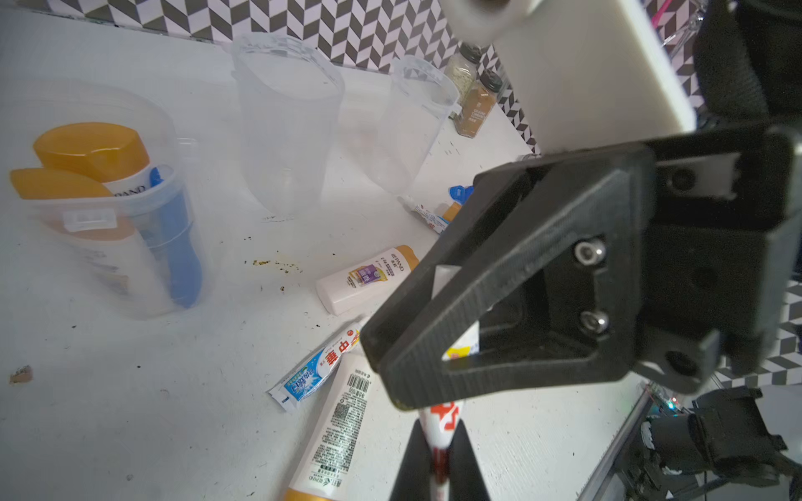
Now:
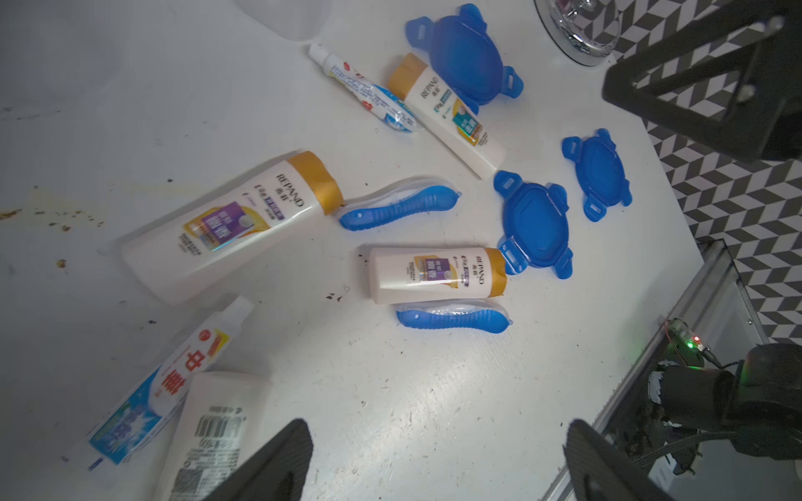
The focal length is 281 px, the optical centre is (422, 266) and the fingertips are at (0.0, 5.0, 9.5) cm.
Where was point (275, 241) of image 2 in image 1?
[388, 288]
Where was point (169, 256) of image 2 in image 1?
[342, 286]
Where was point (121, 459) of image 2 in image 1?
[300, 398]
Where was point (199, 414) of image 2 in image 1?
[349, 373]
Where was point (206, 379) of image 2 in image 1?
[351, 355]
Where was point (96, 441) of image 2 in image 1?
[287, 386]
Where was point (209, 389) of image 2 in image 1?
[354, 360]
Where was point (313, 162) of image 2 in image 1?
[408, 250]
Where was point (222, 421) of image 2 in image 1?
[360, 380]
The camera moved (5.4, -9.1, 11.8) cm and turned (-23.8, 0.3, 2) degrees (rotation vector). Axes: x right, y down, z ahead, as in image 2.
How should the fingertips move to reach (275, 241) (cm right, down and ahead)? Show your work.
Match in image 1: (388, 288)
Lens distortion: small
Without the rotation = (388, 288) rotated by (23.8, -0.3, -2) degrees = (383, 169)
Parallax in x = 383 - 275 = 108 px
Pixels from centre = 383 - 422 = -39 px
Depth = (focal length * move right - pixels from centre * move ahead) / parallax = (281 * 5.4 - (-39) * 11.8) / 108 = (1517.4 - (-460.2)) / 108 = 1977.6 / 108 = 18.3 cm
Right of the camera ≈ -9.7 cm
Down from the camera ≈ -1.5 cm
From the fingertips = (right, down, depth) - fingertips = (-9.7, -1.5, 18.3) - (0.0, 5.0, 9.5) = (-9.7, -6.5, 8.8) cm
Between the fingers? no
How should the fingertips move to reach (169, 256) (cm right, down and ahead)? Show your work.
Match in image 1: (342, 286)
Lens distortion: small
Without the rotation = (342, 286) rotated by (23.8, -0.3, -2) degrees = (334, 168)
Parallax in x = 334 - 169 = 165 px
Pixels from centre = 334 - 422 = -88 px
Depth = (focal length * move right - pixels from centre * move ahead) / parallax = (281 * 5.4 - (-88) * 11.8) / 165 = (1517.4 - (-1038.4)) / 165 = 2555.8 / 165 = 15.5 cm
Right of the camera ≈ -14.1 cm
Down from the camera ≈ -0.5 cm
From the fingertips = (right, down, depth) - fingertips = (-14.1, -0.5, 15.5) - (0.0, 5.0, 9.5) = (-14.1, -5.5, 6.0) cm
Between the fingers? no
